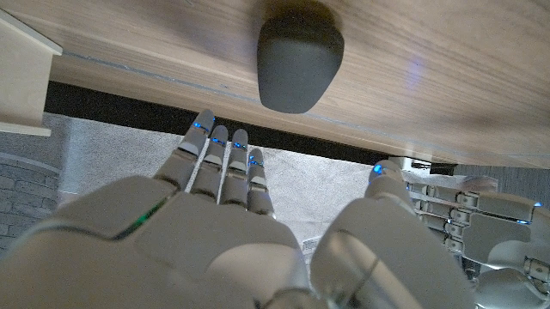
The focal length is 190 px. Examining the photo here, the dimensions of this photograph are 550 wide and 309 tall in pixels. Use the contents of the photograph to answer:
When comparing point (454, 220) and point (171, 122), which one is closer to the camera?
point (454, 220)

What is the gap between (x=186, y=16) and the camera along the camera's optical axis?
0.151 meters

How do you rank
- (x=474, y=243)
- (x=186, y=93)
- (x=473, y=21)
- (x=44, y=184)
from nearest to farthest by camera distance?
1. (x=473, y=21)
2. (x=474, y=243)
3. (x=186, y=93)
4. (x=44, y=184)

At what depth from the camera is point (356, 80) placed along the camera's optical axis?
0.677 feet

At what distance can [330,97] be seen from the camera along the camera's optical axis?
267 mm

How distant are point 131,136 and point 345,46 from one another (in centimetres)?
50.8

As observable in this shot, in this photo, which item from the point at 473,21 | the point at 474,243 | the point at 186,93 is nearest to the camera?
the point at 473,21

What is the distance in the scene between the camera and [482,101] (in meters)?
0.208

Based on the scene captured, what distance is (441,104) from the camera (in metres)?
0.231

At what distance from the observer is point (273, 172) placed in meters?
0.567

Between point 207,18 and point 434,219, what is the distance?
1.333 ft

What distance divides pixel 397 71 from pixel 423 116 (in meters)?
0.149

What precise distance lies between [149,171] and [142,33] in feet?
1.212

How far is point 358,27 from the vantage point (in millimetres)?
134

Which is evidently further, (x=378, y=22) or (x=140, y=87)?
(x=140, y=87)

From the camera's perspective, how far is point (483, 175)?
2.626ft

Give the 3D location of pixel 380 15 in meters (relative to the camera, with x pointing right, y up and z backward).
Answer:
(0.069, 0.084, -0.121)

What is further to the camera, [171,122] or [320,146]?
[320,146]

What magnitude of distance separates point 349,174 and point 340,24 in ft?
1.831

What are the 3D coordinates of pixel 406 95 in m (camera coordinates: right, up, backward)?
(0.158, 0.069, -0.223)

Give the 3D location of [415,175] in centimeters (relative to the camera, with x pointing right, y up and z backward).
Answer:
(56.0, -5.9, -74.0)

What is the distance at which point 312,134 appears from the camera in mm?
578

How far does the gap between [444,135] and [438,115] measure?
12.9 cm
